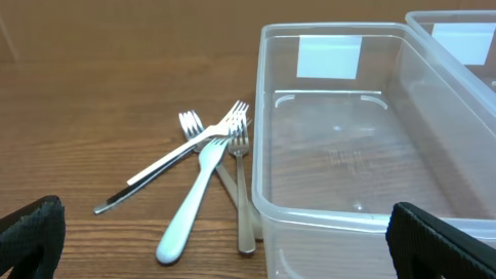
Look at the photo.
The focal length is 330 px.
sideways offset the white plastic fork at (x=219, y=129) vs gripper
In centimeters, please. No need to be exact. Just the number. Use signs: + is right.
-1
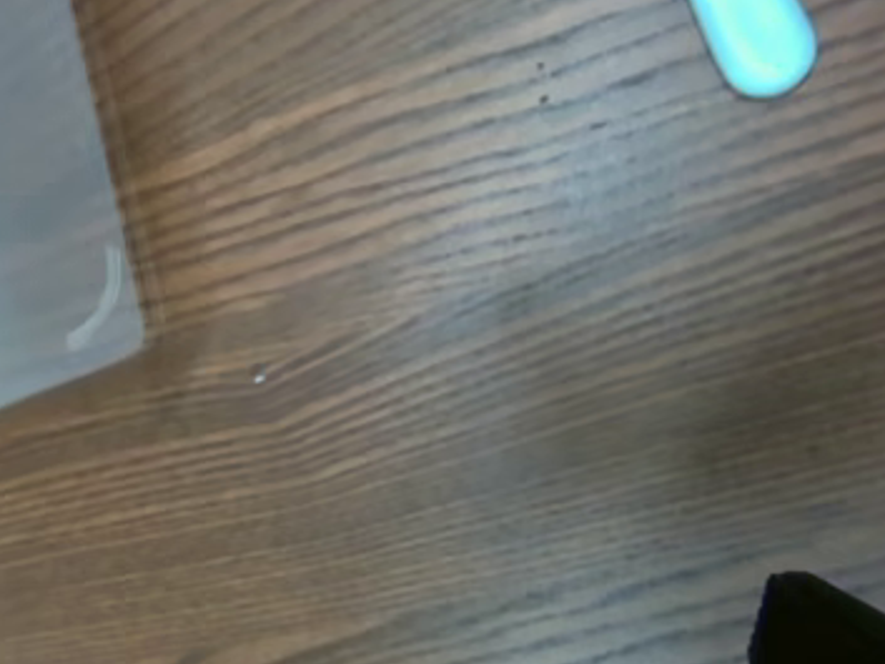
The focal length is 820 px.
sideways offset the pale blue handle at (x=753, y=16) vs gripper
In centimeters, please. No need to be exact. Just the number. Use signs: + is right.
10
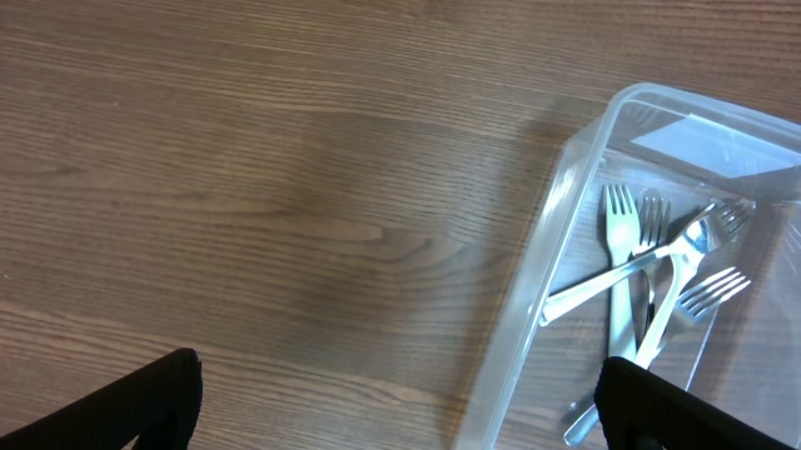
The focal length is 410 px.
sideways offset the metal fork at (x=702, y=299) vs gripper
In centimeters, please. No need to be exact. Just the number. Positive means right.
24
